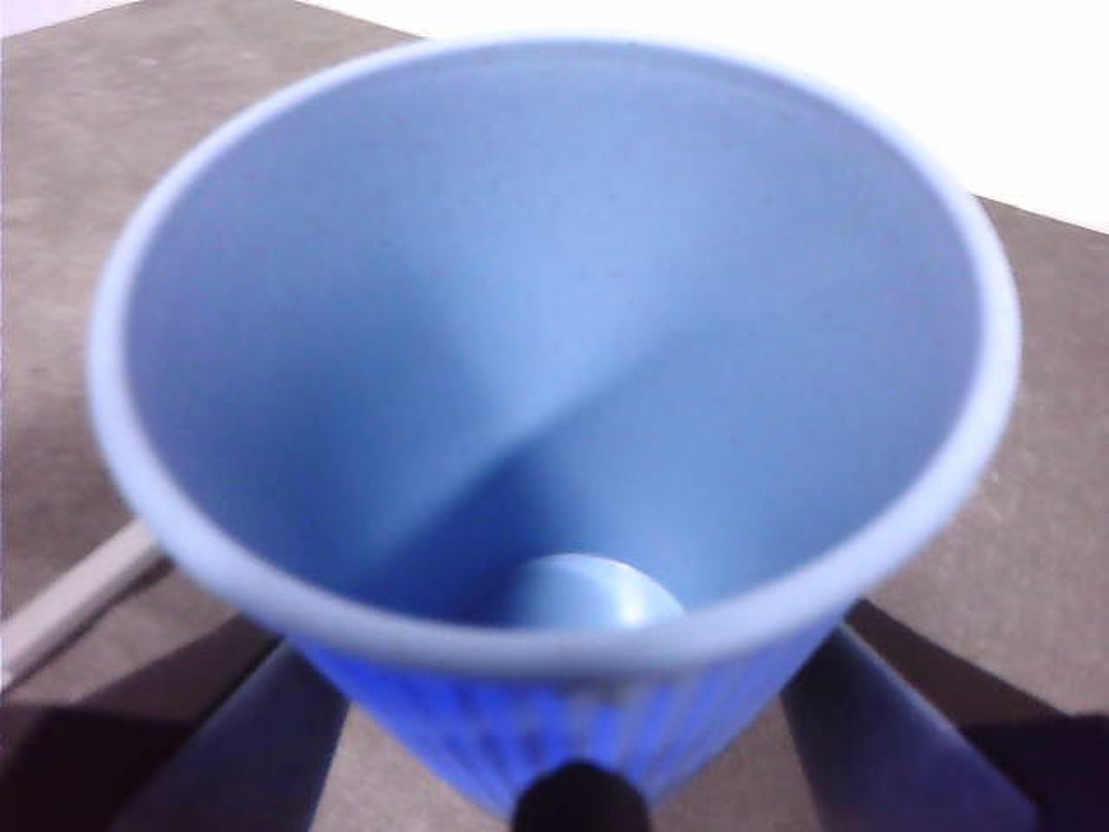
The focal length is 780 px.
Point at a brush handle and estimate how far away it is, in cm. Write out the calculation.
Pixel: (70, 605)
Endpoints: (52, 584), (85, 623)
Size in the image = √((85 - 52)² + (623 - 584)²) = 51 px
Physical size ≈ 2.0 cm
Depth = focal length · physical size / size in the image = 780 · 2.0 / 51 = 30.6 cm
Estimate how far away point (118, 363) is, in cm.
6.2
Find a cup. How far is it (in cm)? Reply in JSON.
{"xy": [555, 349], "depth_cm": 12.1}
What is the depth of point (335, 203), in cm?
9.4
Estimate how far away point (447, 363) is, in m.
0.12
